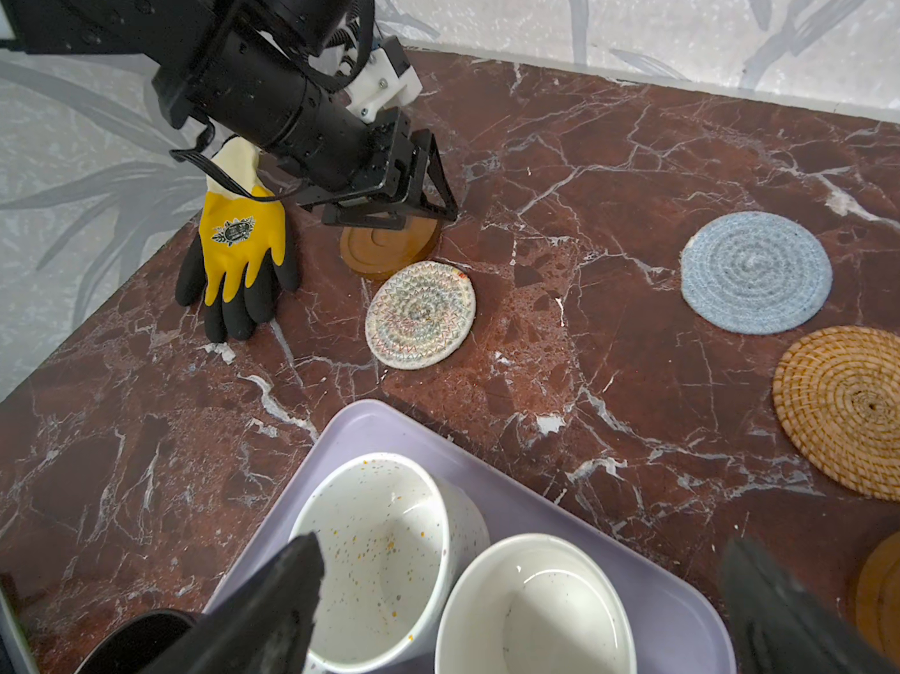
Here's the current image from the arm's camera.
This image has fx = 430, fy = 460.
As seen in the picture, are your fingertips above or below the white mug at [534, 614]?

Above.

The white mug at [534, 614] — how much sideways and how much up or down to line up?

Right 0.6 inches; down 7.3 inches.

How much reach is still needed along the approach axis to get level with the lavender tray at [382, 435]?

Around 8.1 inches.

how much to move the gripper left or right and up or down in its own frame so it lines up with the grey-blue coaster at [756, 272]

Right 7.6 inches; down 1.6 inches.

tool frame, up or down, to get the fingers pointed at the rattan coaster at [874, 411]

Down.

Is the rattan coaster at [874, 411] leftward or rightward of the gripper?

Right.

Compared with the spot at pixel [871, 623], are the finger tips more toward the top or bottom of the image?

Top.

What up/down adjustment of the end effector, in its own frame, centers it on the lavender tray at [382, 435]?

Down 6.0 inches.

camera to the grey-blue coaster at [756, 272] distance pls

Around 13.2 inches.

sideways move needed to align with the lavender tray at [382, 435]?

Left 4.0 inches.

